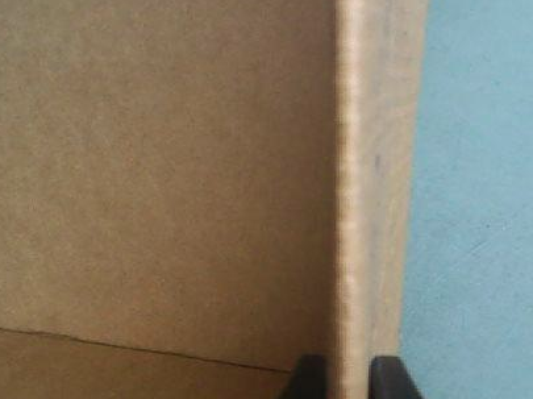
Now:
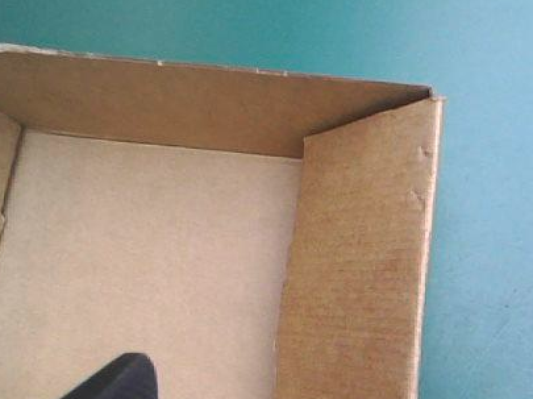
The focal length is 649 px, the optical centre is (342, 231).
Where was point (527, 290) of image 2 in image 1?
[511, 216]
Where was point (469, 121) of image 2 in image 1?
[498, 32]
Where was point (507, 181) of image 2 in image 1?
[520, 103]
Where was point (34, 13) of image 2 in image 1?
out of view
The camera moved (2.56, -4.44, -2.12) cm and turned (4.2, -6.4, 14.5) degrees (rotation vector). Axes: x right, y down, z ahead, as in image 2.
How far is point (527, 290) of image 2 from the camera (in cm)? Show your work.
Match in image 1: (511, 216)
Lens distortion: small
Corrected for the turn = (511, 216) rotated by (-4.2, 6.4, -14.5) degrees = (586, 211)
Disparity in y = 211 - 290 = -79 px
Pixels from centre = 211 - 231 = -20 px
Depth = (focal length * move down - pixels from centre * move ahead) / disparity = (649 * (-4.44) - (-20) * (-2.12)) / (-79) = (-2881.56 - 42.4) / (-79) = -2923.96 / (-79) = 37.0 cm
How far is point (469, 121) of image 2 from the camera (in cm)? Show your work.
Match in image 1: (498, 32)
Lens distortion: small
Corrected for the turn = (498, 32) rotated by (-4.2, 6.4, -14.5) degrees = (522, 36)
Disparity in y = 36 - 121 = -85 px
Pixels from centre = 36 - 231 = -195 px
Depth = (focal length * move down - pixels from centre * move ahead) / disparity = (649 * (-4.44) - (-195) * (-2.12)) / (-85) = (-2881.56 - 413.4) / (-85) = -3294.96 / (-85) = 38.8 cm
